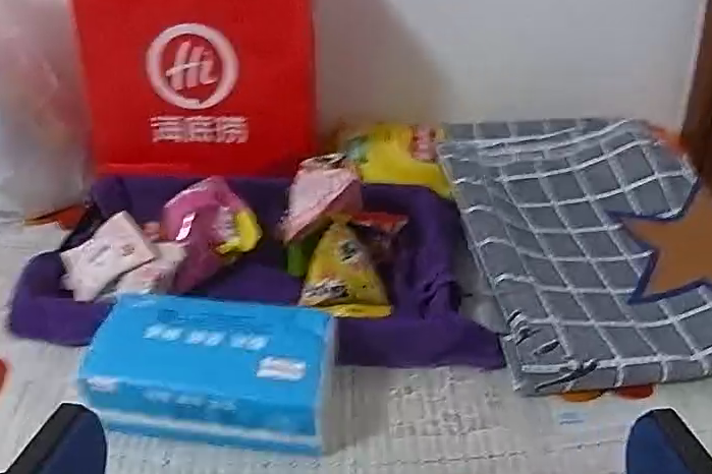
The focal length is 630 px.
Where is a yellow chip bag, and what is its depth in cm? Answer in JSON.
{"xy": [345, 286], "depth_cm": 47.1}
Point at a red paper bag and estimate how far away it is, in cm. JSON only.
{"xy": [193, 24], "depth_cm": 52.7}
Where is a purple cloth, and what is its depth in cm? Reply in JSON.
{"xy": [425, 332], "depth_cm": 43.5}
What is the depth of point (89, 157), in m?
0.631
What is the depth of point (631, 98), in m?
0.700
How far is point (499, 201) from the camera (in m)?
0.552
